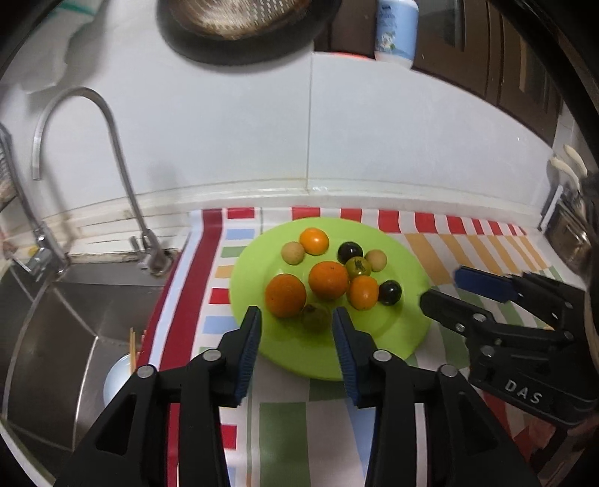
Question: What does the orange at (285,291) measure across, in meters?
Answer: 0.038 m

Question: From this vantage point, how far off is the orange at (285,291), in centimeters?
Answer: 20.1 cm

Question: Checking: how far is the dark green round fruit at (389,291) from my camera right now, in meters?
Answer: 0.218 m

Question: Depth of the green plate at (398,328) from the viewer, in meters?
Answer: 0.200 m

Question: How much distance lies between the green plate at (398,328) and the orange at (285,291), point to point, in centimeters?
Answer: 11.5 cm

